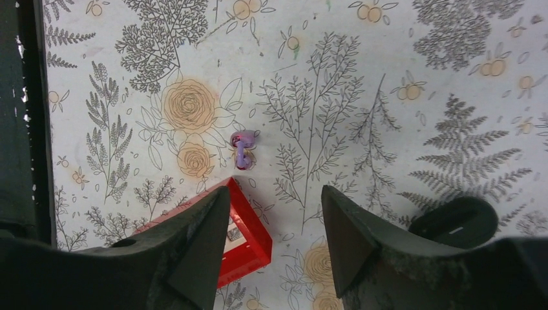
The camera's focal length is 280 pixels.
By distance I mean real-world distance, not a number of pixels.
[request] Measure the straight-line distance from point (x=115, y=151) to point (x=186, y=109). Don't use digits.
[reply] seven centimetres
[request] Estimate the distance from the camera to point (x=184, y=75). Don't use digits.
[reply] twenty centimetres
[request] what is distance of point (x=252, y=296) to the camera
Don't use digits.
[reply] twenty-five centimetres
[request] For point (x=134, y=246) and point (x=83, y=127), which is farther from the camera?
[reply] point (x=83, y=127)
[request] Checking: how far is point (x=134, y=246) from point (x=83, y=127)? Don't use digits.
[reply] nineteen centimetres
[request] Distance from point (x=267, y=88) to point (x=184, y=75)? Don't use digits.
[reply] six centimetres
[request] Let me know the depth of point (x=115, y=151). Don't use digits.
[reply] twenty-two centimetres
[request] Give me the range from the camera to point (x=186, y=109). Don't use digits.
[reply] twenty-one centimetres
